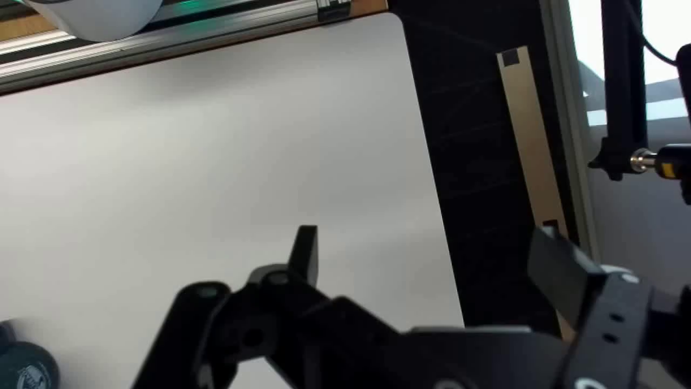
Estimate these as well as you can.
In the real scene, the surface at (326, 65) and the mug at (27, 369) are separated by 19.5 inches, point to point.
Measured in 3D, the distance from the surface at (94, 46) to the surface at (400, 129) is 14.5 inches.
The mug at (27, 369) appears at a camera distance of 18.0 inches.
